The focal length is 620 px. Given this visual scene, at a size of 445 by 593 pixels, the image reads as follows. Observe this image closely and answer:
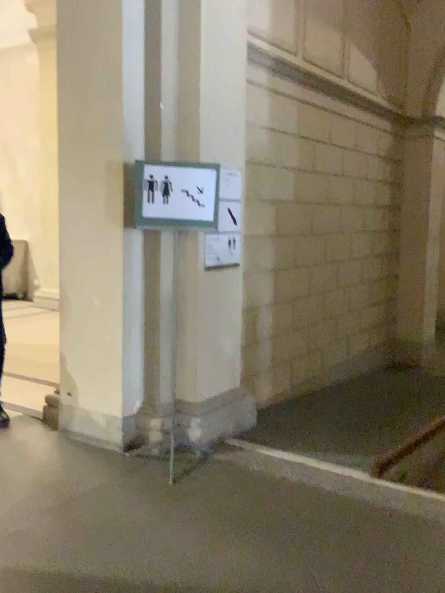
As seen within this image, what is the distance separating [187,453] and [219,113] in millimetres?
2196

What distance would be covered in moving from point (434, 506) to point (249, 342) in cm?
198

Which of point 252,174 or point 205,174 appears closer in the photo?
point 205,174

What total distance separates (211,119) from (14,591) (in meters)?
2.86

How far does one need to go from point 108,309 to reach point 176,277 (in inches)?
18.5

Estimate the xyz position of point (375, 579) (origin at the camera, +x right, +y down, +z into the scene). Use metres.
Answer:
(0.64, 1.18, 2.64)

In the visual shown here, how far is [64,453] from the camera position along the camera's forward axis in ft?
12.9

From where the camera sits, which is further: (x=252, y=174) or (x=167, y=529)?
(x=252, y=174)

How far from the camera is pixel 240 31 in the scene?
413cm

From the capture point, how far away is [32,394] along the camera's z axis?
196 inches

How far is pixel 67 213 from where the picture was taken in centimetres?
401

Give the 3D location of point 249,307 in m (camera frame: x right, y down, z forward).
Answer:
(0.21, 0.08, 4.86)

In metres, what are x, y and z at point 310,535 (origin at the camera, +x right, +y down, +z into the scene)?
(0.42, 1.14, 3.00)

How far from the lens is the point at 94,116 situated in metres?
3.83

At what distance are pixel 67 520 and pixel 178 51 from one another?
2.75 metres

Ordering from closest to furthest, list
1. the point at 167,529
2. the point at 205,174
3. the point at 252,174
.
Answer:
the point at 167,529 < the point at 205,174 < the point at 252,174

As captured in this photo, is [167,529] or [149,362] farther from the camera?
[149,362]

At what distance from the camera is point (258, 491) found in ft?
11.4

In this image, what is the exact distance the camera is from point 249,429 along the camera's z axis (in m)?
4.43

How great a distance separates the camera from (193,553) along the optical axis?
2.84 m

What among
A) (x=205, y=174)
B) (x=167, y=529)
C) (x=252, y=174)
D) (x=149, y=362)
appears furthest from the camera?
(x=252, y=174)

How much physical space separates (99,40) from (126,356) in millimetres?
1969

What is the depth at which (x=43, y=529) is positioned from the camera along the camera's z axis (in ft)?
9.86
